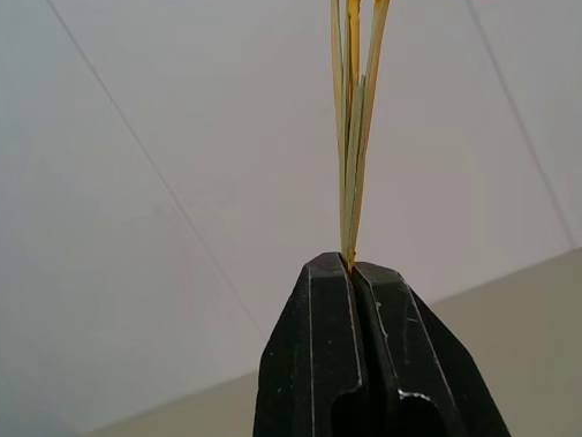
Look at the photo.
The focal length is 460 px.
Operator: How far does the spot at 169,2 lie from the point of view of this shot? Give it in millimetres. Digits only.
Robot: 519
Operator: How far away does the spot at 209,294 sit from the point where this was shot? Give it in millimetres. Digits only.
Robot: 641
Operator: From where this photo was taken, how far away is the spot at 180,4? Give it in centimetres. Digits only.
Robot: 51.7
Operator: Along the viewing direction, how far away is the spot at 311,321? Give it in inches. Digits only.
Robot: 2.7
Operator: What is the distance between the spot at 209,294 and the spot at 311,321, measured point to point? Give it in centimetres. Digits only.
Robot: 59.1
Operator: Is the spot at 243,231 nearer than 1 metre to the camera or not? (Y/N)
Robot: Y.
